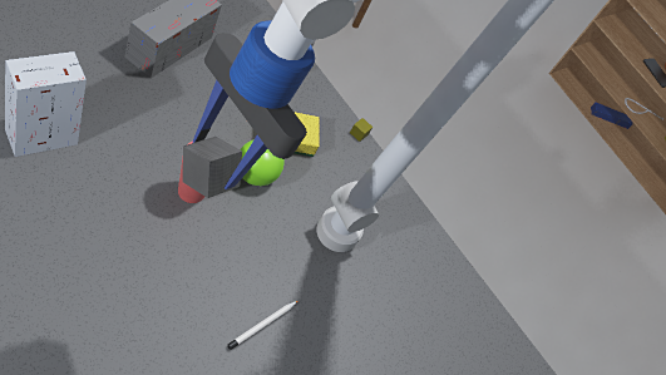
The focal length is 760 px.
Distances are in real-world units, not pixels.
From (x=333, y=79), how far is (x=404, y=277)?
1618 millimetres

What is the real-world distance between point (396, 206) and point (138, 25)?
56.1cm

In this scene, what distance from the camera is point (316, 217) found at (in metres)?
1.354

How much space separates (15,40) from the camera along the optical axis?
53.23 inches

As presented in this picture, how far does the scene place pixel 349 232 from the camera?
1304 mm

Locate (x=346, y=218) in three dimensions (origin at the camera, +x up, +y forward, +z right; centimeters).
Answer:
(-5.1, 125.1, 2.3)

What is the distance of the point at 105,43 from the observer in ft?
4.632

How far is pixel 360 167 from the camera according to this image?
1.448 m

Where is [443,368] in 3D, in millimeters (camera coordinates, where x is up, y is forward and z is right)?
(-302, 1272, 185)

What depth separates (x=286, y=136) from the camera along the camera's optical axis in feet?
2.637

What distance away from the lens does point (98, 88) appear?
53.29 inches

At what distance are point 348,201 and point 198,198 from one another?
247 millimetres

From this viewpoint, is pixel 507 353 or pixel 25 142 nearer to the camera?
pixel 25 142

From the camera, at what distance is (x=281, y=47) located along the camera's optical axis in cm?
76.3

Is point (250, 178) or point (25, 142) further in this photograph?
point (250, 178)

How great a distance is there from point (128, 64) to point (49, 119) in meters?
0.249

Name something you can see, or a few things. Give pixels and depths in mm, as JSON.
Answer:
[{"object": "pen", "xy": [260, 326], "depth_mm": 1199}, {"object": "box", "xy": [172, 30], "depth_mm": 1354}, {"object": "block", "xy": [210, 166], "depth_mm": 898}]
